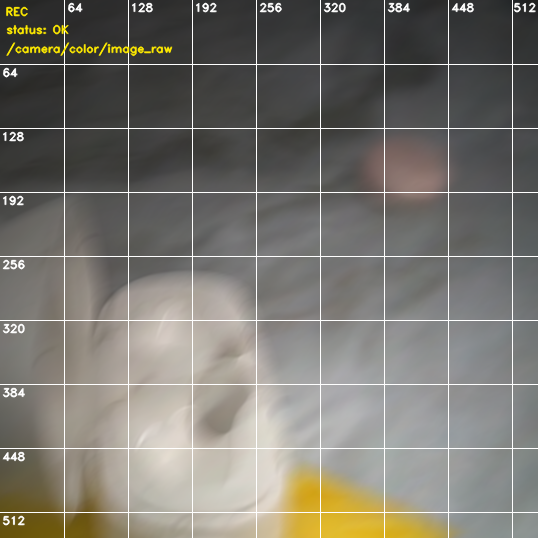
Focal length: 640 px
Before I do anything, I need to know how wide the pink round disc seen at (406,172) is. 5.1 centimeters
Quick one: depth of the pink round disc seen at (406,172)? 35.8 centimeters
